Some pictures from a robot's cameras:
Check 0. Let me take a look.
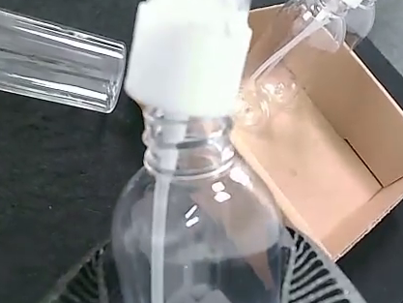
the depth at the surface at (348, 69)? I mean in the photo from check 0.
32.3 cm
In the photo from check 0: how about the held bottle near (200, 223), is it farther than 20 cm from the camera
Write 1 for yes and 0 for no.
0
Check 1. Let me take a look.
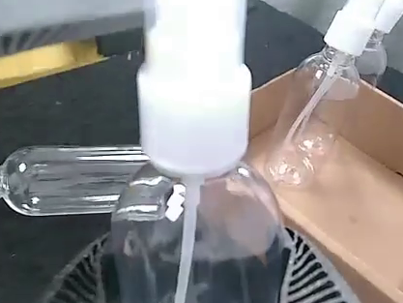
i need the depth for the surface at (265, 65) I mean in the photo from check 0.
27.7 cm
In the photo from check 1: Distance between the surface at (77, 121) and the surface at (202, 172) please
26.1 cm
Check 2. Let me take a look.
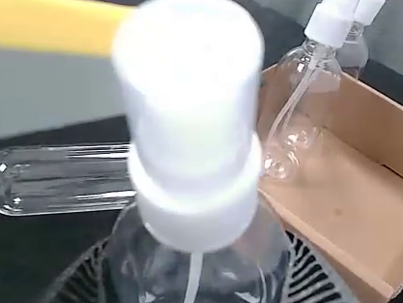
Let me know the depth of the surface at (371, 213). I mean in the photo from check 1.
31.0 cm
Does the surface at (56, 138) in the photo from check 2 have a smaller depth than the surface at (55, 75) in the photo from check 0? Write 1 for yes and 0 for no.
0
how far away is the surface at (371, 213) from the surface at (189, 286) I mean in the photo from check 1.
24.7 cm
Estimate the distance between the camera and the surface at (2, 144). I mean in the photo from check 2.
31.2 cm
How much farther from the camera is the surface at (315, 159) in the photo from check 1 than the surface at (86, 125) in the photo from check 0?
4.8 cm
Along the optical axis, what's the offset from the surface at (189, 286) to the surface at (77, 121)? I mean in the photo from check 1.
24.0 cm
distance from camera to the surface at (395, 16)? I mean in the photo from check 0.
51.5 cm
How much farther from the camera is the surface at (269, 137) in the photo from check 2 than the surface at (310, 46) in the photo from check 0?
5.1 cm
